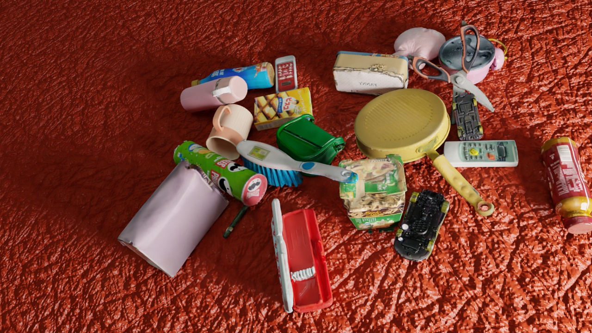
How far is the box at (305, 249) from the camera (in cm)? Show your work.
Edges: (277, 198), (297, 311)
True size across the view ≈ 20.8 cm
Apparent size = √((297 − 277)² + (311 − 198)²) = 115 px
Focal length ≈ 420 px
Distance = focal length × true size / apparent size = 420 × 20.8 / 115 = 76.0 cm
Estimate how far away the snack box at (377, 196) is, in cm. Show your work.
Edges: (372, 158), (372, 228)
True size across the view ≈ 13.3 cm
Apparent size = 228 − 158 = 70 px
Distance = focal length × true size / apparent size = 420 × 13.3 / 70 = 79.8 cm
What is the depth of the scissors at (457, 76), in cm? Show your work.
Edges: (407, 56), (493, 111)
True size across the view ≈ 21.9 cm
Apparent size = √((493 − 407)² + (111 − 56)²) = 102 px
Distance = focal length × true size / apparent size = 420 × 21.9 / 102 = 90.2 cm
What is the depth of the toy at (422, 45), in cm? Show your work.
Edges: (396, 39), (441, 46)
True size across the view ≈ 10.9 cm
Apparent size = √((441 − 396)² + (46 − 39)²) = 46 px
Distance = focal length × true size / apparent size = 420 × 10.9 / 46 = 99.5 cm
